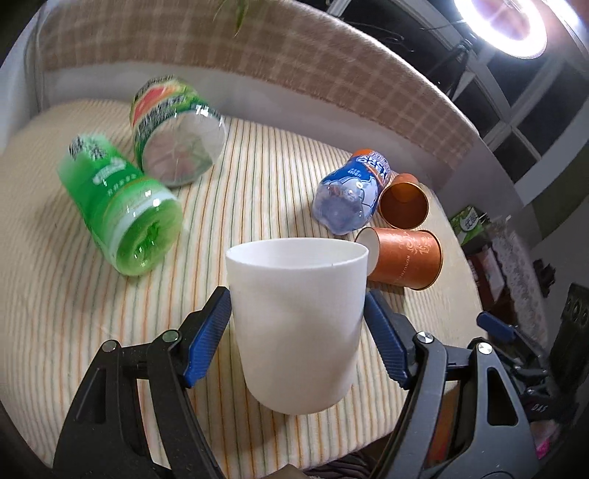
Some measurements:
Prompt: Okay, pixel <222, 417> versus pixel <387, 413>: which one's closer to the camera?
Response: Pixel <222, 417>

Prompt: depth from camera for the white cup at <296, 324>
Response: 84 millimeters

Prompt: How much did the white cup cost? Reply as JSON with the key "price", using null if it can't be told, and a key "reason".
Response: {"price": null, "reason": "The photo does not show what the cup cost."}

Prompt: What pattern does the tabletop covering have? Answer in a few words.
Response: Thin stripes

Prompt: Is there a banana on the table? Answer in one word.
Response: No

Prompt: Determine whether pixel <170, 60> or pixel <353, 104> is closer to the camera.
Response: Pixel <170, 60>

